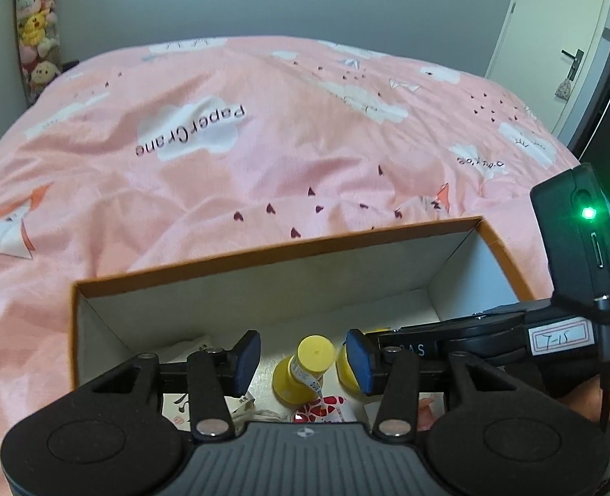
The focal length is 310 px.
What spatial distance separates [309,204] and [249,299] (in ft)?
0.52

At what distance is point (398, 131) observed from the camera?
1.715ft

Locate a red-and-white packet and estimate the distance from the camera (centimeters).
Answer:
(325, 410), 20.5 centimeters

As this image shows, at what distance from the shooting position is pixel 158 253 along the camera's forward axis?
0.821ft

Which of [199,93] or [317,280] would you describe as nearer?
[317,280]

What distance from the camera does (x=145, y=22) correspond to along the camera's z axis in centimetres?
122.9

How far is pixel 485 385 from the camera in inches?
2.93

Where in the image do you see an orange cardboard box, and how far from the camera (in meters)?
(269, 252), 0.168 meters

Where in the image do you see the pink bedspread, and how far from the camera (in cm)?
(261, 131), 39.0 cm

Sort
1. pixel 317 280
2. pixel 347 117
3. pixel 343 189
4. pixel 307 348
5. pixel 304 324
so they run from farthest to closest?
pixel 347 117
pixel 343 189
pixel 304 324
pixel 317 280
pixel 307 348

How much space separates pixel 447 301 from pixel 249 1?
6.050 ft

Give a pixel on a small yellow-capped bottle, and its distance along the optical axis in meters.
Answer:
(303, 370), 0.165 meters

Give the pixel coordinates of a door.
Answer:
[560,48]

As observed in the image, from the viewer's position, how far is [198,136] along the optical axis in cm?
40.3

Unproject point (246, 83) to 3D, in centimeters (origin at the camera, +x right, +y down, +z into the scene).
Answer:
(-8.8, -25.0, 41.9)

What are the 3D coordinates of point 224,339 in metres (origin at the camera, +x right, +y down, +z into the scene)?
(-0.065, 0.073, 0.236)

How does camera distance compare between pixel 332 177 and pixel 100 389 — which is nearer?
pixel 100 389

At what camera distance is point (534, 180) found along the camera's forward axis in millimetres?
532

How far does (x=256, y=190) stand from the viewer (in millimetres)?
384

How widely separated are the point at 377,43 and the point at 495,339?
2113mm

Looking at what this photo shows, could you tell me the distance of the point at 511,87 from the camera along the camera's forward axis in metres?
1.71

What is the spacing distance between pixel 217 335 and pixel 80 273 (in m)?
0.14
